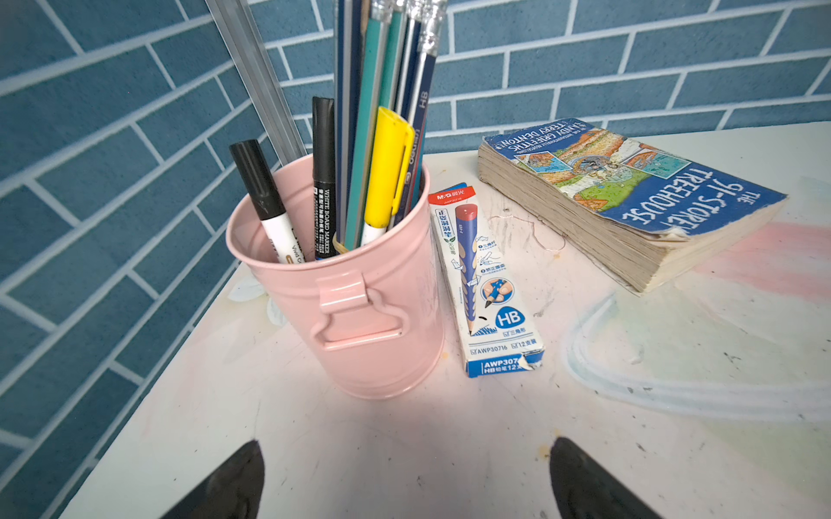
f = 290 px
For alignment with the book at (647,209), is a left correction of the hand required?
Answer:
no
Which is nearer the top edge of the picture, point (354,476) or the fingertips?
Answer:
the fingertips
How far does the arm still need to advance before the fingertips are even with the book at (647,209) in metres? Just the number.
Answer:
0.146
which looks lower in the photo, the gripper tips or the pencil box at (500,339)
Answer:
the gripper tips
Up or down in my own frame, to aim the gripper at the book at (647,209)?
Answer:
up
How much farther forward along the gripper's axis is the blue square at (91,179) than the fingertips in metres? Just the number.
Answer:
0.185
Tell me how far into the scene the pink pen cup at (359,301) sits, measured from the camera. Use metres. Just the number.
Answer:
0.115
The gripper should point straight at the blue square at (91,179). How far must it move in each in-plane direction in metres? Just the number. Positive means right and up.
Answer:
(-0.257, 0.049)
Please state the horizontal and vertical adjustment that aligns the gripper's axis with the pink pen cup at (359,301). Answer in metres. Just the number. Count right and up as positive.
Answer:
(-0.019, 0.028)
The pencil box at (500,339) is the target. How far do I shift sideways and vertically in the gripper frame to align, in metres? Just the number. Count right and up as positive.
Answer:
(0.060, -0.029)
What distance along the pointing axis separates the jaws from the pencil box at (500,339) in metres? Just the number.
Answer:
0.087
